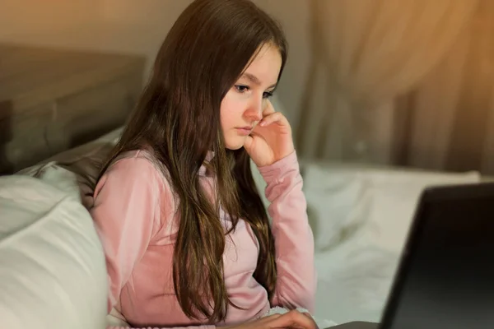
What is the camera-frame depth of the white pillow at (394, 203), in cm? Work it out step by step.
Opposite edges: (304, 170), (479, 180)
True size across the view ≈ 34.4 cm
Size in pixels = √((479 - 304)² + (180 - 170)²) = 175 px
Focal length ≈ 1140 px
Distance = focal length · true size / size in pixels = 1140 · 34.4 / 175 = 224.1 cm
